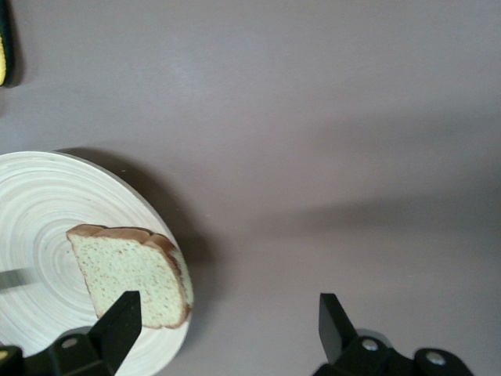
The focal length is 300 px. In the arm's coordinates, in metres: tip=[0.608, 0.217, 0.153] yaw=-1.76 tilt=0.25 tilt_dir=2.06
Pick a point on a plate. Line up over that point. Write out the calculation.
Plate: pixel (52, 192)
Going straight down, the gripper lands at: (270, 207)
Offset right in the image ≈ -0.232 m
Offset up in the image ≈ 0.012 m
Image right, in the arm's axes = (cos(yaw), sin(yaw)) = (cos(-1.76), sin(-1.76)) = (-0.188, -0.982)
Image up, in the arm's axes = (-sin(yaw), cos(yaw)) = (0.982, -0.188)
Move = offset right × image right + offset up × image up = -0.232 × (-0.188, -0.982) + 0.012 × (0.982, -0.188) = (0.055, 0.226) m
Target = tip + move = (0.608, 0.217) + (0.055, 0.226) = (0.663, 0.443) m
Length of the move = √(0.055² + 0.226²) = 0.233 m
Already lined up (within 0.02 m)? 0.233 ≥ 0.02, so no
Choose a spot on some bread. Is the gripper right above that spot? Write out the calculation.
Bread: pixel (120, 258)
Going straight down, the gripper lands at: (270, 207)
Offset right in the image ≈ -0.147 m
Offset up in the image ≈ -0.049 m
Image right, in the arm's axes = (cos(yaw), sin(yaw)) = (cos(-1.76), sin(-1.76)) = (-0.188, -0.982)
Image up, in the arm's axes = (-sin(yaw), cos(yaw)) = (0.982, -0.188)
Move = offset right × image right + offset up × image up = -0.147 × (-0.188, -0.982) + (-0.049) × (0.982, -0.188) = (-0.020, 0.154) m
Target = tip + move = (0.608, 0.217) + (-0.020, 0.154) = (0.588, 0.371) m
Length of the move = √((-0.020)² + 0.154²) = 0.155 m
Lined up (within 0.02 m)? 0.155 ≥ 0.02, so no
